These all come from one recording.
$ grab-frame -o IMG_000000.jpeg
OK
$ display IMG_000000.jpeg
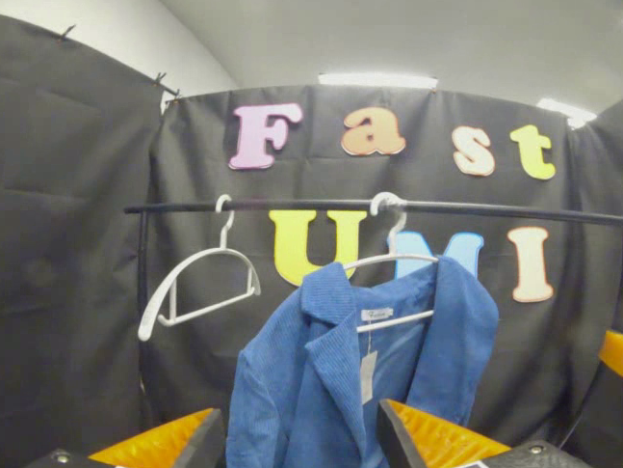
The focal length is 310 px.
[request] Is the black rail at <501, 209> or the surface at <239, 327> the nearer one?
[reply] the black rail at <501, 209>
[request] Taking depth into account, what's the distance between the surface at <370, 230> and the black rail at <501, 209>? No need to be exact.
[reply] 0.65 m
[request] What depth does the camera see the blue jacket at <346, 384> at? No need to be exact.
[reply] 0.31 m
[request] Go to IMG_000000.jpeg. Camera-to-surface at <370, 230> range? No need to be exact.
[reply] 1.04 m
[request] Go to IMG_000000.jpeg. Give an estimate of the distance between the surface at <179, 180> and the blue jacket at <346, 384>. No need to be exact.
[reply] 1.07 m
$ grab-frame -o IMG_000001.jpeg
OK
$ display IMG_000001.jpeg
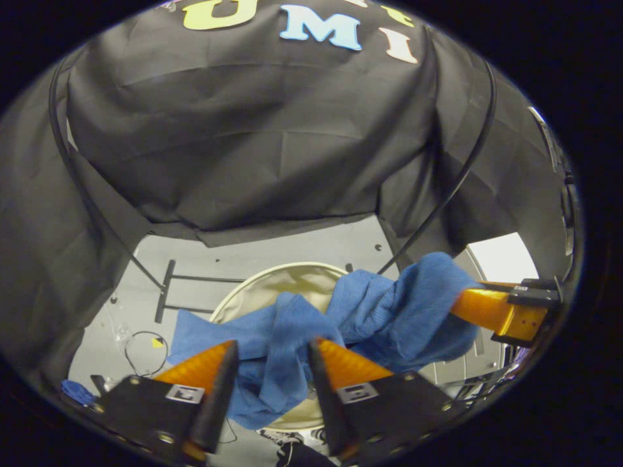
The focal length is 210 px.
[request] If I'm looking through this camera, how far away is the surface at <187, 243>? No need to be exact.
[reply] 0.96 m
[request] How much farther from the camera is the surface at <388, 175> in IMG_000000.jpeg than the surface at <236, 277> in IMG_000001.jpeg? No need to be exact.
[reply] 0.20 m
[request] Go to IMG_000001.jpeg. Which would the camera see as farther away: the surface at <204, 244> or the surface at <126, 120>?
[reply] the surface at <204, 244>
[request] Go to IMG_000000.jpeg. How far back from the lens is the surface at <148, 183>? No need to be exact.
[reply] 1.12 m
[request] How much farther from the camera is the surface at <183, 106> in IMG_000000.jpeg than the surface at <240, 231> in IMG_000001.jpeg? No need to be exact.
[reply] 0.20 m
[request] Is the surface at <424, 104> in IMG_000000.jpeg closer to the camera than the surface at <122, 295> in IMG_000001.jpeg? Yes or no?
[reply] no
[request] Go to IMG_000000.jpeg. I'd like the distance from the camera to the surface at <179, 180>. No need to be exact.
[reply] 1.11 m
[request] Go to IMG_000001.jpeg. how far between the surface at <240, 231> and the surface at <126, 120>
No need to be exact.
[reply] 0.83 m
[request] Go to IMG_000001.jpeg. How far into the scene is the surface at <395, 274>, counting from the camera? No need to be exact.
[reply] 1.13 m
